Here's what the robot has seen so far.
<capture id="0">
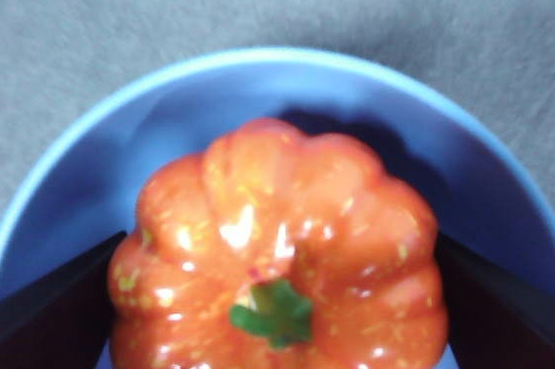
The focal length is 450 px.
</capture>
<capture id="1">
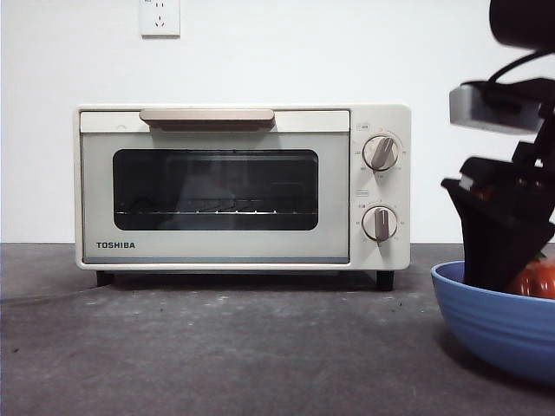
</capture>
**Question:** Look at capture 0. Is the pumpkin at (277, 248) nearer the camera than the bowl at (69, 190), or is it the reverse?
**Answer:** the pumpkin

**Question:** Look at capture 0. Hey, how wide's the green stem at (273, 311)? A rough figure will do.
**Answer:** 14 mm

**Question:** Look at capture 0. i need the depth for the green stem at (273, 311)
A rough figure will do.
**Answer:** 88 mm

